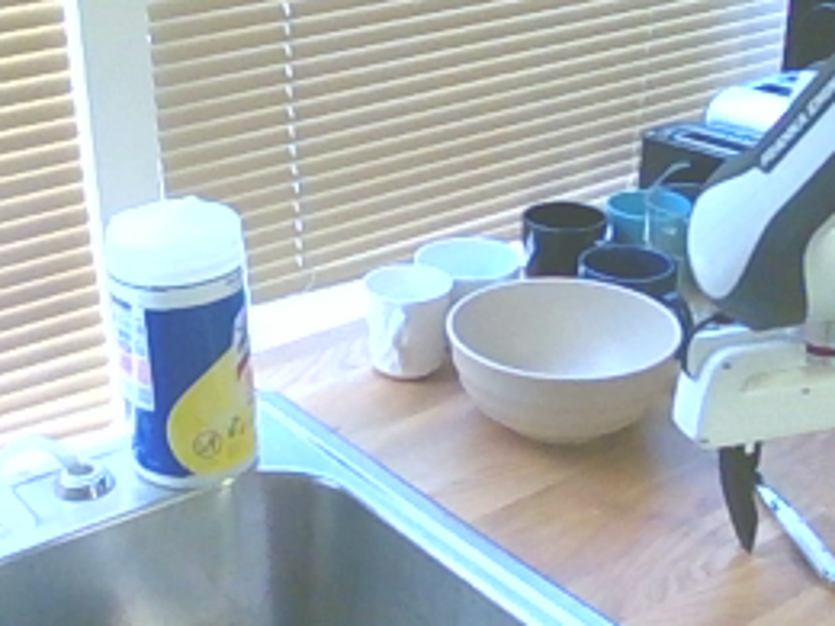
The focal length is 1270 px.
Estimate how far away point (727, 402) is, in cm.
83.4
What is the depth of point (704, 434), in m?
0.841
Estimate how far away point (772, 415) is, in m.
0.845
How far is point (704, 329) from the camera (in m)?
0.827
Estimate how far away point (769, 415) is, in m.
0.844
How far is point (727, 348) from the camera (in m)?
0.820
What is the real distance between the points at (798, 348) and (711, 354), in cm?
5.8
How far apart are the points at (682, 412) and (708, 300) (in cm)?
15.3
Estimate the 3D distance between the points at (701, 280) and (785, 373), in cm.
16.5
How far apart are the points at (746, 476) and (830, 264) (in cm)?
24.4
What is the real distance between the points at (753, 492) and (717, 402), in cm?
8.9
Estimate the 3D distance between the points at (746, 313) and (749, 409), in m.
0.166
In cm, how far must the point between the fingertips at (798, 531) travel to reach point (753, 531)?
4.7
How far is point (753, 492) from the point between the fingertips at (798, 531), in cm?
6.8
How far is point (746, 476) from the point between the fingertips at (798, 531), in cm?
8.2
